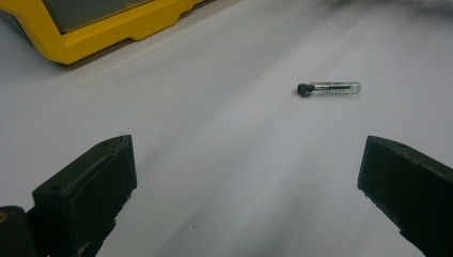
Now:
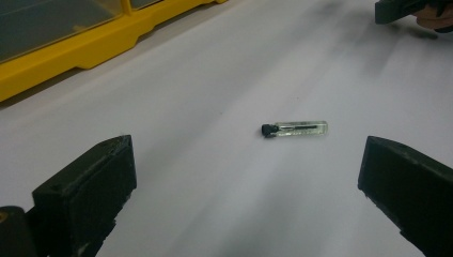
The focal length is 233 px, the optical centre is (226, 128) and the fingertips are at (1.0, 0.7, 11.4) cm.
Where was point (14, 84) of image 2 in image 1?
[80, 49]
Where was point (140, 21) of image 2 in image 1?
[181, 0]
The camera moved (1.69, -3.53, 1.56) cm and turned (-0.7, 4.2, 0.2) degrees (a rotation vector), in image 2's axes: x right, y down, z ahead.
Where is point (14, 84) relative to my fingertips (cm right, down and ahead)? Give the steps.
Same point in image 1: (80, 49)
Lens distortion: small
Without the rotation = (80, 49) rotated by (0.7, -4.2, -0.2) degrees = (54, 42)
Parallax in y = 42 - 84 = -42 px
Pixels from centre = 42 - 128 = -86 px
Depth = (focal length * move down - pixels from centre * move ahead) / parallax = (233 * (-3.53) - (-86) * 1.56) / (-42) = (-822.49 - (-134.16)) / (-42) = -688.33 / (-42) = 16.4 cm
Right of the camera ~ -15.1 cm
Down from the camera ~ -3.2 cm
From the fingertips = (right, down, depth) - fingertips = (-15.1, -3.2, 16.4) - (1.0, 0.7, 11.4) = (-16.1, -3.9, 5.0) cm
Would the fingertips close on that exact spot? no
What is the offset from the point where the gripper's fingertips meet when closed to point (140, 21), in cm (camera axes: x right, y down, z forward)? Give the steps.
Same point in image 1: (181, 0)
Lens distortion: small
Without the rotation = (181, 0) rotated by (0.7, -4.2, -0.2) degrees = (162, -6)
Parallax in y = -6 - 21 = -27 px
Pixels from centre = -6 - 128 = -134 px
Depth = (focal length * move down - pixels from centre * move ahead) / parallax = (233 * (-3.53) - (-134) * 1.56) / (-27) = (-822.49 - (-209.04)) / (-27) = -613.45 / (-27) = 22.7 cm
Right of the camera = (x - centre x) * depth / focal length = (140 - 226) * 22.7 / 233 = -8.4 cm
Down from the camera = (y - centre y) * depth / focal length = (21 - 128) * 22.7 / 233 = -10.4 cm
From the fingertips = (right, down, depth) - fingertips = (-8.4, -10.4, 22.7) - (1.0, 0.7, 11.4) = (-9.4, -11.1, 11.3) cm
Would the fingertips close on that exact spot? no
